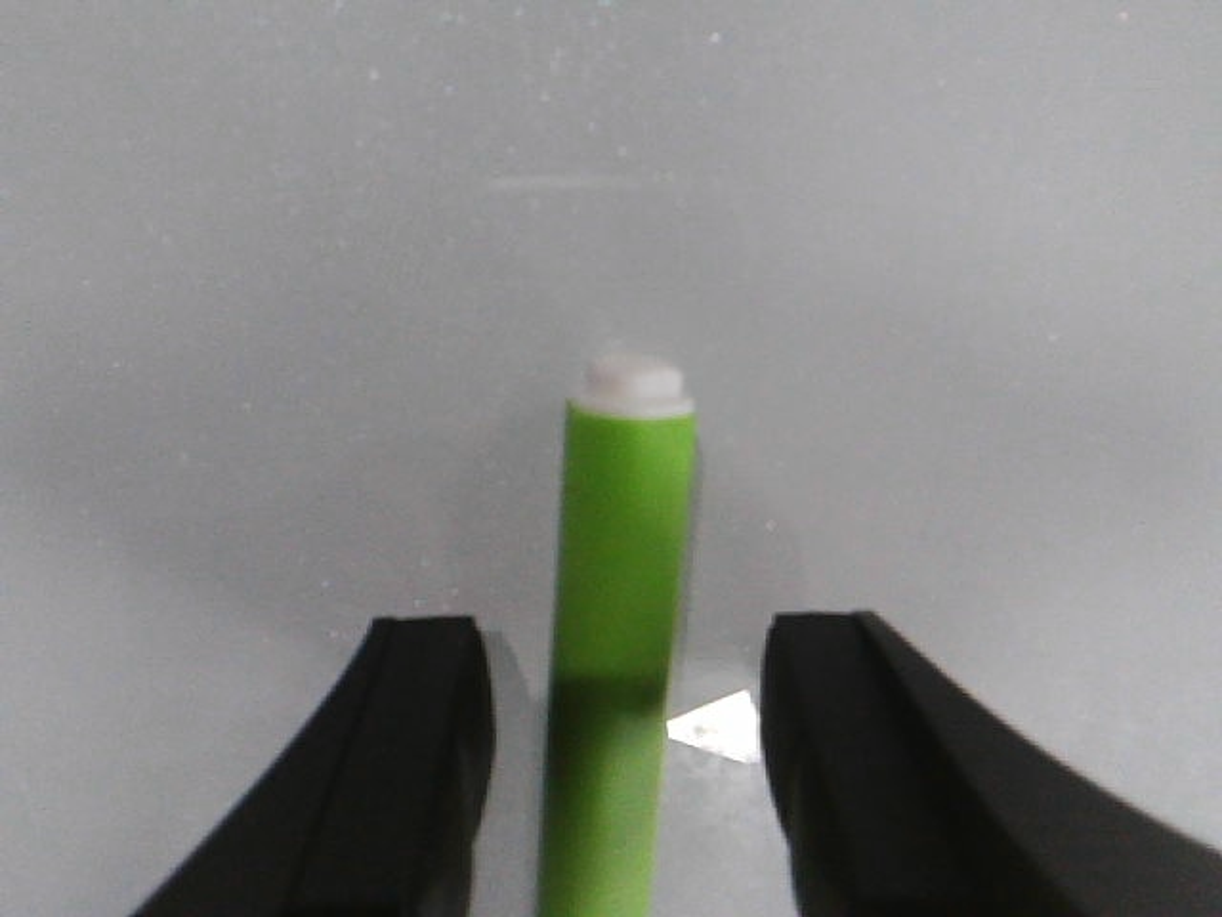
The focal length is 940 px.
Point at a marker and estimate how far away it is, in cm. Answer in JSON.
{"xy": [615, 652], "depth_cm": 11.7}
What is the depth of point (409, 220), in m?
0.113
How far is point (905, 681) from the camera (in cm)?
9.3
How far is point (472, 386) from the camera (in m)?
0.117
